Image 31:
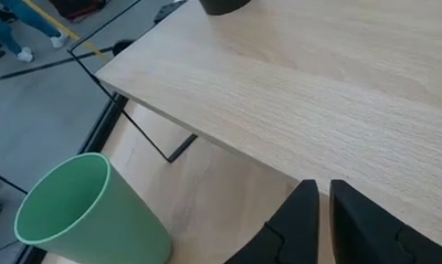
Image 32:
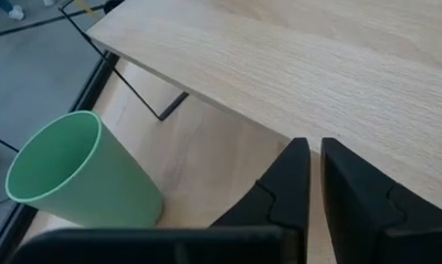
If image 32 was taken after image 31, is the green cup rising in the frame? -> yes
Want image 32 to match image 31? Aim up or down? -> up
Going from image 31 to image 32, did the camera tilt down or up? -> down
